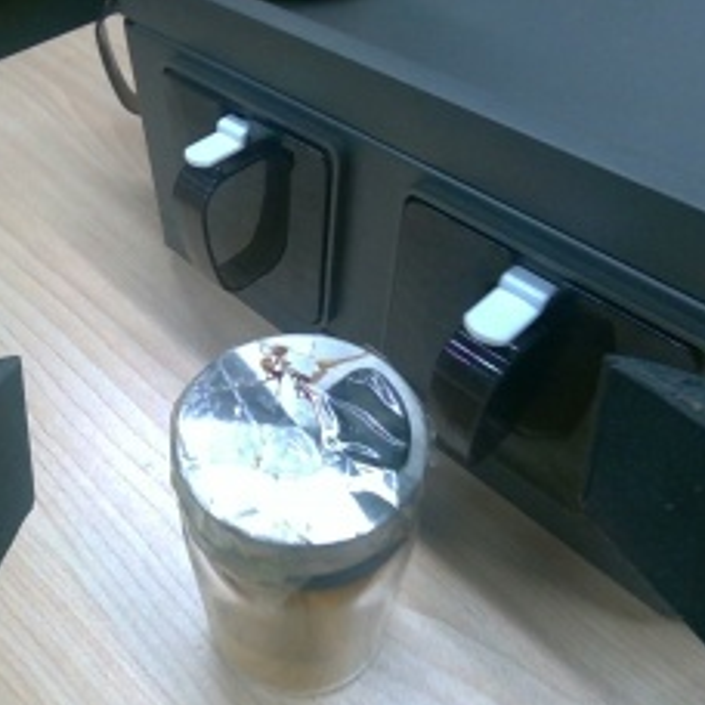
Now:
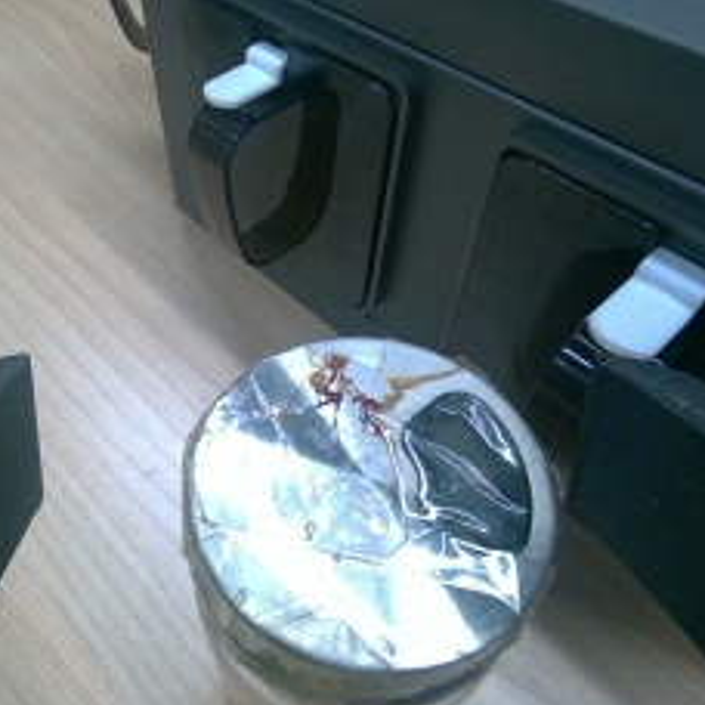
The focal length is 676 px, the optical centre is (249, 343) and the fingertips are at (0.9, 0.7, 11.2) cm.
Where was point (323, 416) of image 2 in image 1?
[269, 387]
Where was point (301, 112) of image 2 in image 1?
[264, 168]
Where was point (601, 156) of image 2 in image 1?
[475, 202]
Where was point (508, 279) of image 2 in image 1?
[421, 295]
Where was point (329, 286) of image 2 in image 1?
[292, 307]
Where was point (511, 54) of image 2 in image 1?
[410, 124]
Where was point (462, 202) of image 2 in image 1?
[384, 238]
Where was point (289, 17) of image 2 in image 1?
[249, 97]
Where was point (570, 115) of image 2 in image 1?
[453, 173]
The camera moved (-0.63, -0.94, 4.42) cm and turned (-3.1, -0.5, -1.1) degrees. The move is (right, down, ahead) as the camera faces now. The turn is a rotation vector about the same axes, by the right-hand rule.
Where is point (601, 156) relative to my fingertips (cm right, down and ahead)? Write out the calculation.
Same point in image 1: (475, 202)
Lens distortion: small
Corrected for the turn = (475, 202) rotated by (3.1, 0.5, 1.1) degrees = (488, 167)
Parallax in x = 488 - 601 = -113 px
Pixels from centre = 488 - 249 = 239 px
Depth = (focal length * move right - pixels from centre * move ahead) / parallax = (676 * (-0.63) - 239 * 4.42) / (-113) = (-425.88 - 1056.38) / (-113) = -1482.26 / (-113) = 13.1 cm
Right of the camera = (x - centre x) * depth / focal length = (601 - 249) * 13.1 / 676 = 6.8 cm
Down from the camera = (y - centre y) * depth / focal length = (156 - 343) * 13.1 / 676 = -3.6 cm
Offset = (right, down, depth) - fingertips = (6.8, -3.6, 13.1) - (0.9, 0.7, 11.2) = (5.9, -4.3, 1.9) cm
Would the fingertips close on that exact spot? no
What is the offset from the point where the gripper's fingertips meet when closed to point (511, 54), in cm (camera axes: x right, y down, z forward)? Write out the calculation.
Same point in image 1: (410, 124)
Lens distortion: small
Corrected for the turn = (410, 124) rotated by (3.1, 0.5, 1.1) degrees = (424, 86)
Parallax in x = 424 - 511 = -87 px
Pixels from centre = 424 - 249 = 175 px
Depth = (focal length * move right - pixels from centre * move ahead) / parallax = (676 * (-0.63) - 175 * 4.42) / (-87) = (-425.88 - 773.5) / (-87) = -1199.38 / (-87) = 13.8 cm
Right of the camera = (x - centre x) * depth / focal length = (511 - 249) * 13.8 / 676 = 5.3 cm
Down from the camera = (y - centre y) * depth / focal length = (54 - 343) * 13.8 / 676 = -5.9 cm
Offset = (right, down, depth) - fingertips = (5.3, -5.9, 13.8) - (0.9, 0.7, 11.2) = (4.4, -6.6, 2.6) cm
Would the fingertips close on that exact spot? no
